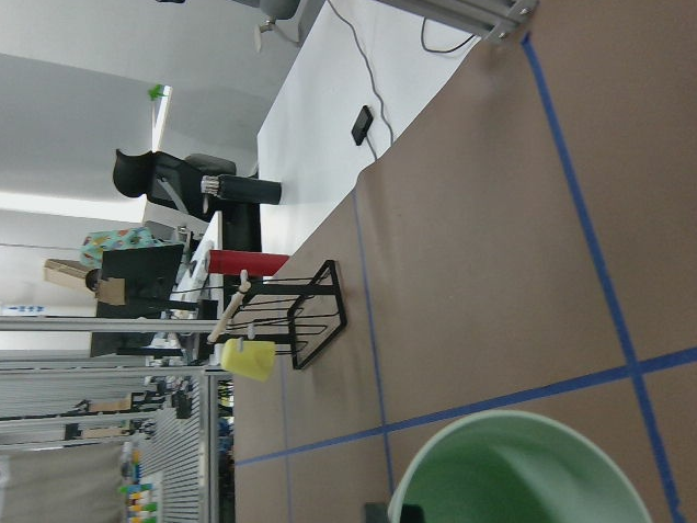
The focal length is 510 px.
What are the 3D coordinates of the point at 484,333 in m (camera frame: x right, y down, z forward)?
(0.140, 0.074, 0.519)

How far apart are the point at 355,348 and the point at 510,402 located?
10.56 inches

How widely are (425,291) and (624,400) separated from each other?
250 millimetres

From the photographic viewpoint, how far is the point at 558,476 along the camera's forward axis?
0.656ft

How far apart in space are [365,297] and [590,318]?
0.33 metres

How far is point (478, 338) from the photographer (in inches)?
20.68

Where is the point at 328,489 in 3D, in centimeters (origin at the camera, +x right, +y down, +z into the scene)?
(-2.9, 32.9, 73.1)

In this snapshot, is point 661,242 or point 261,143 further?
point 261,143

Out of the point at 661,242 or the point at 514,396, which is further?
the point at 514,396

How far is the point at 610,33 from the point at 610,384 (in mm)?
299

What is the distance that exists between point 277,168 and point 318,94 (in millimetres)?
221

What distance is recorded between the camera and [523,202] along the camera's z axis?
1.628ft

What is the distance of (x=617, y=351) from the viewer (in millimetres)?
404

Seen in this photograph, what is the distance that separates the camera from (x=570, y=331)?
0.44 m

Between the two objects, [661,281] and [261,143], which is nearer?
[661,281]

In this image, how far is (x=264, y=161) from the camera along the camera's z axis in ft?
4.35

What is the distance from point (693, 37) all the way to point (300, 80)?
3.089 ft

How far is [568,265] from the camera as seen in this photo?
44.9 cm

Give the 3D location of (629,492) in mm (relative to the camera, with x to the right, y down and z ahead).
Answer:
(100, 82, 179)

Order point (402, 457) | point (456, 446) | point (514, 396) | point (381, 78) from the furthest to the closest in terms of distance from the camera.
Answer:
1. point (381, 78)
2. point (402, 457)
3. point (514, 396)
4. point (456, 446)

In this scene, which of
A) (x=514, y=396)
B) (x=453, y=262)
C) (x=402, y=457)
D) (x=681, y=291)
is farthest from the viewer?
(x=402, y=457)

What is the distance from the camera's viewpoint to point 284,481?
846mm

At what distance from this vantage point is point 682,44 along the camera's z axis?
38.5 cm
